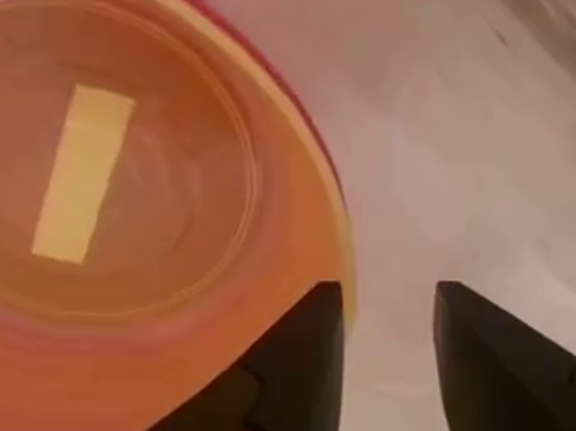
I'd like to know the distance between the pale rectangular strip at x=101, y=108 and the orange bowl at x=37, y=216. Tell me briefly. Close to 3.4 cm.
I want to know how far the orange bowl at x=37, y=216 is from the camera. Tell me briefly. About 15.4 cm from the camera.
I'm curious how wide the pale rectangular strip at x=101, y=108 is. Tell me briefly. Just about 1.3 cm.
